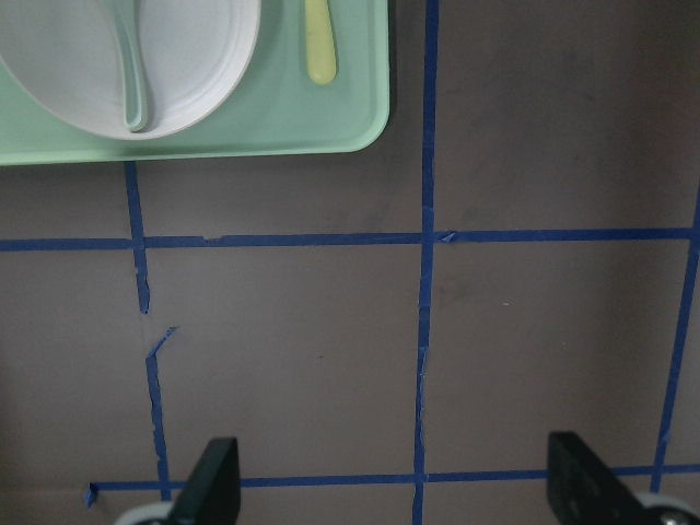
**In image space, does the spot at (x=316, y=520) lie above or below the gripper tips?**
below

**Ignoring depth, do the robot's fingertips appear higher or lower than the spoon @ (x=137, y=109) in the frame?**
lower

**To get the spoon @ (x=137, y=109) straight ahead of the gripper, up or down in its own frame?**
up

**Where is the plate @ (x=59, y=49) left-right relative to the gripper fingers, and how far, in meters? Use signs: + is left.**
+0.235

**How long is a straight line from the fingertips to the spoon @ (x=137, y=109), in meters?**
0.348

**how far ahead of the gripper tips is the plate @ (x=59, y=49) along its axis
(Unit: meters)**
0.240

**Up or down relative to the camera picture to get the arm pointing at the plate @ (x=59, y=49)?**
up

